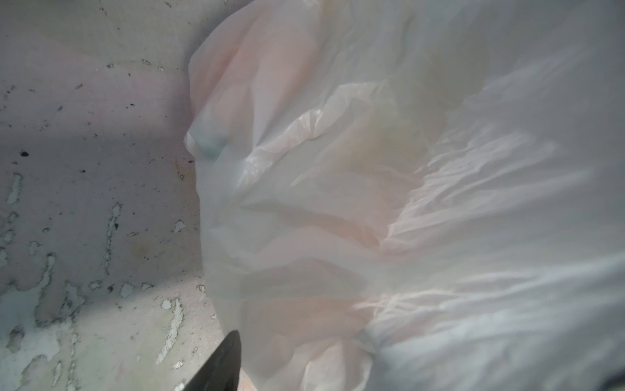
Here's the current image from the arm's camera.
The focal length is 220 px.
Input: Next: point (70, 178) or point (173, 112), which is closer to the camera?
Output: point (70, 178)
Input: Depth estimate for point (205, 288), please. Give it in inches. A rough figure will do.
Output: 6 in
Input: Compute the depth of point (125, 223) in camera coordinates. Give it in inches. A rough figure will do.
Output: 6 in
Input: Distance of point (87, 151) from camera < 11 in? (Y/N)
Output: Y
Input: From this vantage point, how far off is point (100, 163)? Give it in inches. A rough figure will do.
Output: 6 in
